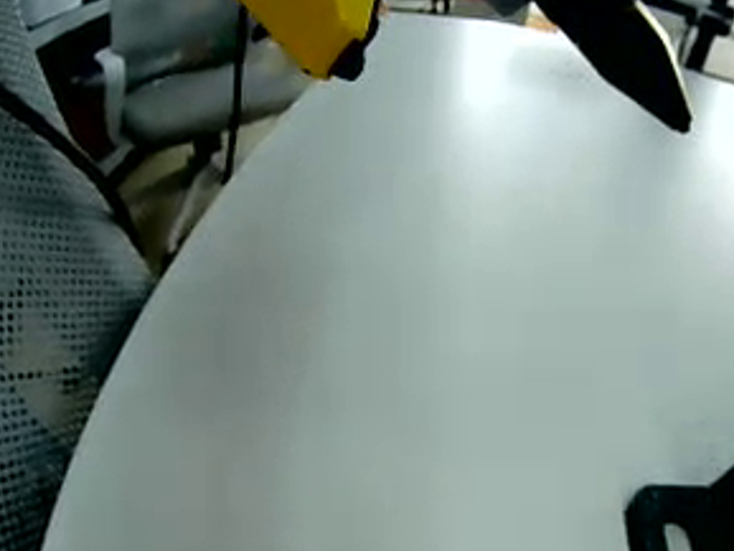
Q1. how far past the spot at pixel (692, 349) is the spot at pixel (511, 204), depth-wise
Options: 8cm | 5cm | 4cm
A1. 8cm

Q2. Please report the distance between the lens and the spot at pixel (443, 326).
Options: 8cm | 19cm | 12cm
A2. 19cm

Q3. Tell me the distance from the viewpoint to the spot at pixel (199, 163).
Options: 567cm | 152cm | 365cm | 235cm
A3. 152cm

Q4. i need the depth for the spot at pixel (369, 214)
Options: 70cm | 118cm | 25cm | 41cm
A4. 25cm

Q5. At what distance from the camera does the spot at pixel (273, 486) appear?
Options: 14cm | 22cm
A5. 14cm

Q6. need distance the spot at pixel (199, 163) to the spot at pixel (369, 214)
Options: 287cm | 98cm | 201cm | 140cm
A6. 140cm

